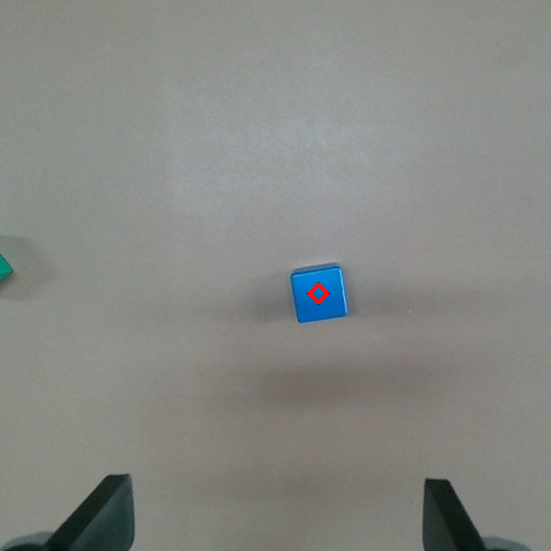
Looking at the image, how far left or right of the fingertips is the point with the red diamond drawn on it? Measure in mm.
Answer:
right: 17 mm
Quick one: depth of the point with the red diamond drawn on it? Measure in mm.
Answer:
482 mm
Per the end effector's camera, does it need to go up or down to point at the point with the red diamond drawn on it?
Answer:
up
